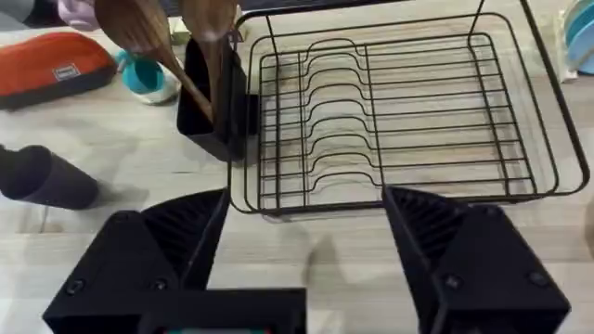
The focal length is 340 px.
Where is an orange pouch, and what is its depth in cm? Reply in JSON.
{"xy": [58, 65], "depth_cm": 56.0}
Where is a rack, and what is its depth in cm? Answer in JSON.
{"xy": [405, 103], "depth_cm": 51.8}
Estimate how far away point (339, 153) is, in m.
0.502
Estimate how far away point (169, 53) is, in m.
0.402
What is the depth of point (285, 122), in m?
0.530
